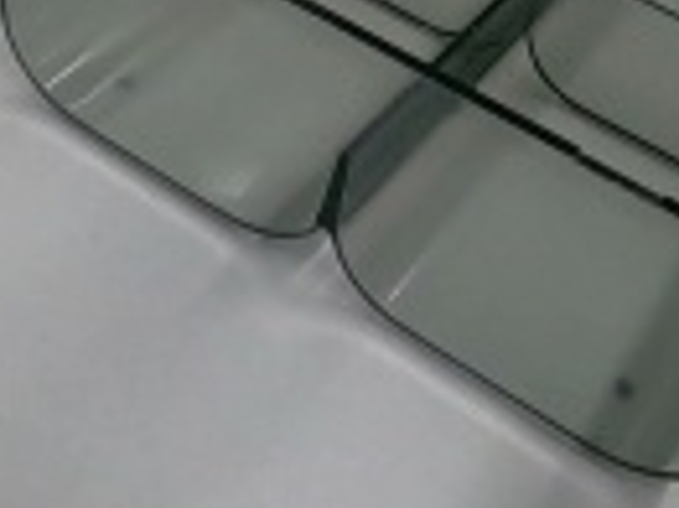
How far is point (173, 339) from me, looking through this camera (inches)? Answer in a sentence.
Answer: That's 6.1 inches.
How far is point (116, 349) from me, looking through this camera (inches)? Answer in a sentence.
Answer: That's 6.0 inches.
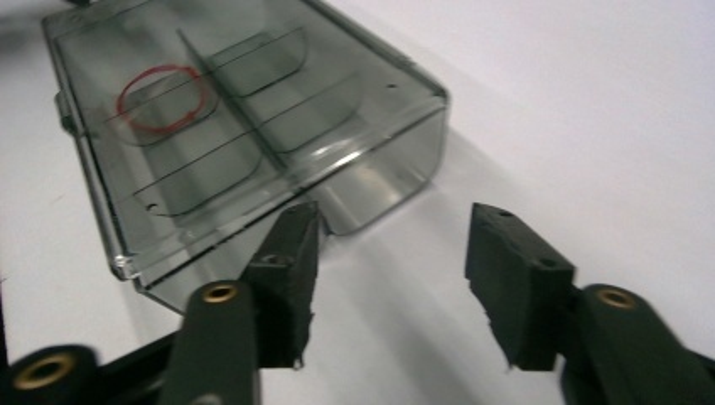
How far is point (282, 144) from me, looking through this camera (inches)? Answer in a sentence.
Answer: That's 7.7 inches.
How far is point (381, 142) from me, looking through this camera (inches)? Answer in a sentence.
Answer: That's 5.0 inches.
